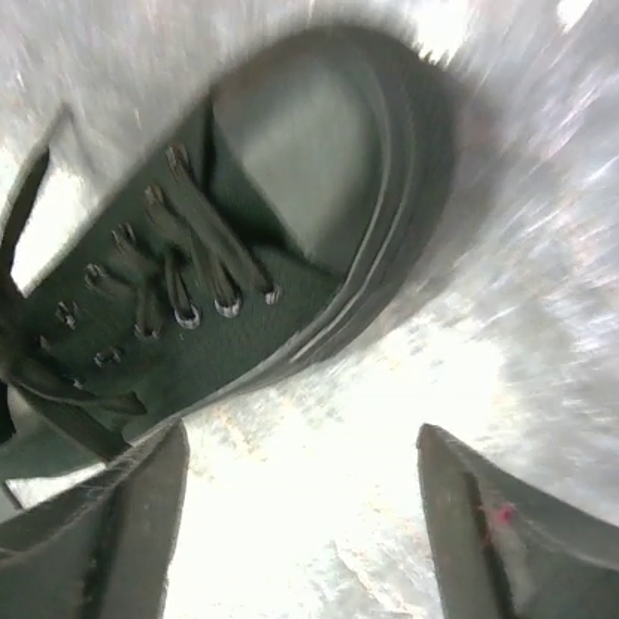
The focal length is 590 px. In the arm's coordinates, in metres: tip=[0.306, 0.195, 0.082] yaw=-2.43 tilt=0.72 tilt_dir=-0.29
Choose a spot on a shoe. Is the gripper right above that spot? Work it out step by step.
Shoe: pixel (273, 224)
Going straight down, the gripper lands at: (386, 368)
Gap right in the picture: about -0.020 m
Gap up in the picture: about 0.053 m
Picture right, in the arm's axes = (cos(yaw), sin(yaw)) = (cos(-2.43), sin(-2.43)) = (-0.757, -0.653)
Picture up, in the arm's axes = (-sin(yaw), cos(yaw)) = (0.653, -0.757)
Move = gap right * picture right + gap up * picture up = -0.020 * (-0.757, -0.653) + 0.053 * (0.653, -0.757) = (0.050, -0.027) m
Target = tip + move = (0.306, 0.195) + (0.050, -0.027) = (0.356, 0.168) m
Distance to move = sqrt(0.050^2 + (-0.027)^2) = 0.057 m
Lined up (within 0.02 m)? 0.057 >= 0.02, so no
